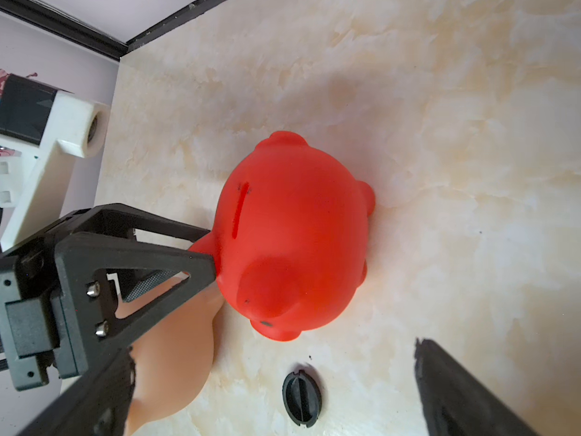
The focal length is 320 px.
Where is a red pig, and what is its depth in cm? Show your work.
Location: (285, 241)
Edge pixels: (240, 312), (340, 163)
Apparent size = √((340 - 240)² + (312 - 163)²) = 179 px
Real size ≈ 9.7 cm
Depth = focal length × real size / apparent size = 320 × 9.7 / 179 = 17.3 cm
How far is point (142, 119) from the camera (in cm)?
53.2
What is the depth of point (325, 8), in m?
0.299
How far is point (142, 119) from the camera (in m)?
0.532
